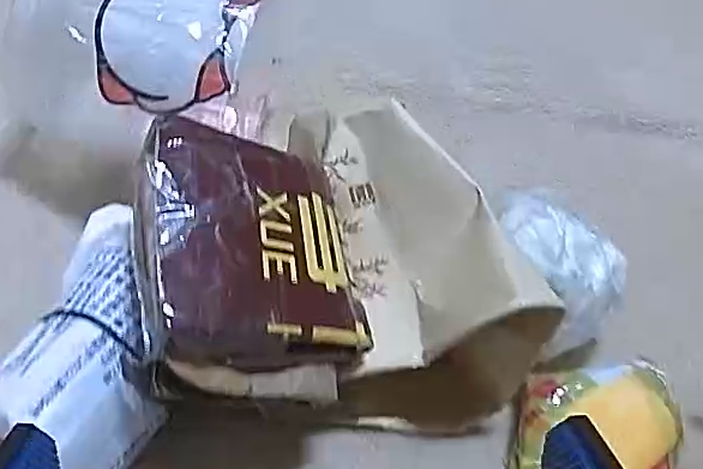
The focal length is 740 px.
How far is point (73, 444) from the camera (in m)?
0.148
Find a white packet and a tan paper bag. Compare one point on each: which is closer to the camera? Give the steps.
White packet: at (64, 382), depth ≈ 15.1 cm
Tan paper bag: at (457, 305), depth ≈ 18.0 cm
Depths: 15.1 < 18.0
Closer to the camera: white packet
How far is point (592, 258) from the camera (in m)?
0.199
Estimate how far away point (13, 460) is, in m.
0.102
